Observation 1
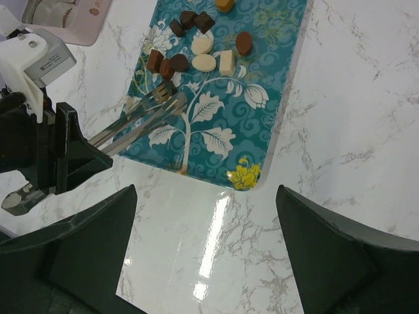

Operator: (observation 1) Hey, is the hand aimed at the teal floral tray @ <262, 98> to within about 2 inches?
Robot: No.
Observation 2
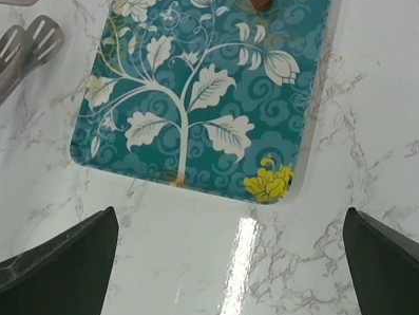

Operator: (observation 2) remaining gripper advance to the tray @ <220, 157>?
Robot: 7.7 inches.
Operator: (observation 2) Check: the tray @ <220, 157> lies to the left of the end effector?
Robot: Yes.
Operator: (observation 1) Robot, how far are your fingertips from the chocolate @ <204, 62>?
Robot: 11.8 inches.
